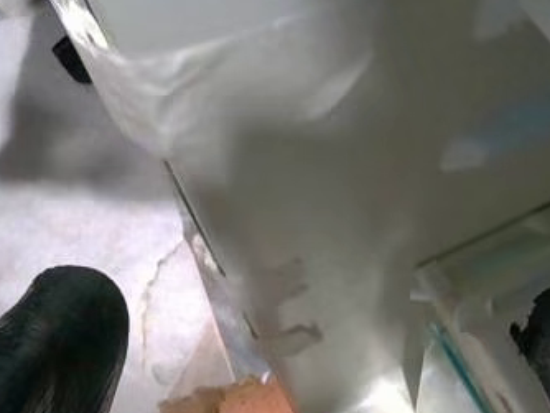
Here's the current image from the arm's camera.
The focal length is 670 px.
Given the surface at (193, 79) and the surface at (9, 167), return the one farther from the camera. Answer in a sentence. The surface at (9, 167) is further.
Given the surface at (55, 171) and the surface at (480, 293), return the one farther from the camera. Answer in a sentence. The surface at (55, 171) is further.
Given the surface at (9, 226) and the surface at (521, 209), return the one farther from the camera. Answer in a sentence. The surface at (9, 226) is further.
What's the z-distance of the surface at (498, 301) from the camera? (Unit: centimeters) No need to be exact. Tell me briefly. 26 cm, roughly.
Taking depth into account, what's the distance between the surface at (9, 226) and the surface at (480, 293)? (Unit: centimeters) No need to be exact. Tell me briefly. Best guess: 70 cm.
